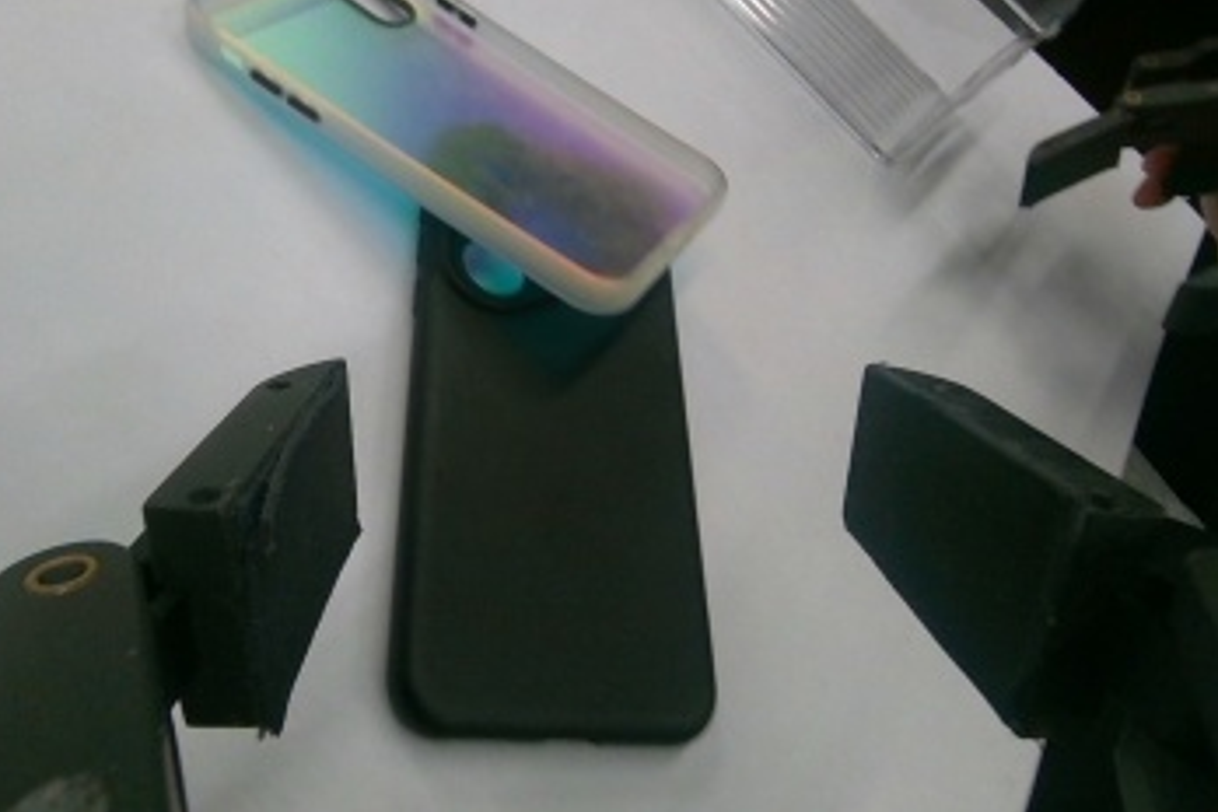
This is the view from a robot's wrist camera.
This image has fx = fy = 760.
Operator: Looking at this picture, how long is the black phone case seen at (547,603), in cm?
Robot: 10.6 centimetres
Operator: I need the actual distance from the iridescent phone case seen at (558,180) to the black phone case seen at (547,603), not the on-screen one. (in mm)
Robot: 123 millimetres
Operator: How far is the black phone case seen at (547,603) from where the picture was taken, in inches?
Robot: 6.7 inches
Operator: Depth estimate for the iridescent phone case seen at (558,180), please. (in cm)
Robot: 22.3 centimetres
